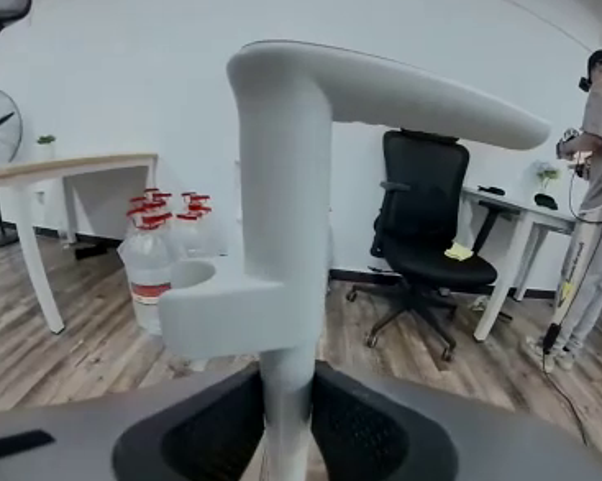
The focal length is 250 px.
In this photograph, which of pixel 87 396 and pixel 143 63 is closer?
pixel 87 396

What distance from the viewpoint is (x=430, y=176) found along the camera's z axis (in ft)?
4.173

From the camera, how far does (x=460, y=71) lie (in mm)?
1203

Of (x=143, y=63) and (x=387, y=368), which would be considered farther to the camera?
(x=143, y=63)

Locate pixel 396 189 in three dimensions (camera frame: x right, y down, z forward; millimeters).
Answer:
(383, -204, 957)

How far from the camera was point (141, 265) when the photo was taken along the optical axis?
871mm

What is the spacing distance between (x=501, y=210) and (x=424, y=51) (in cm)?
101.4

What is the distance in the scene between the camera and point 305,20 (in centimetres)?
116.1

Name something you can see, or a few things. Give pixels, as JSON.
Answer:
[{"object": "handle", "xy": [281, 311]}]

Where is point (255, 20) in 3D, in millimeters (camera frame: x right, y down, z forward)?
(-258, -1296, 1167)

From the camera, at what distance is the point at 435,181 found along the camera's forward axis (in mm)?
1271

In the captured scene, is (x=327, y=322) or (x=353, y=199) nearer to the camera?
(x=327, y=322)

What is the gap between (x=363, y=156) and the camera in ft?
4.617

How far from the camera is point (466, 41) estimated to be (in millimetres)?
1134

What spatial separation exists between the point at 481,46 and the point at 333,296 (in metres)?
1.841

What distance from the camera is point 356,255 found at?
1612mm

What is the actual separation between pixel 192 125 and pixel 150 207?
648 mm

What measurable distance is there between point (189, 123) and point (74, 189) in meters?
1.169
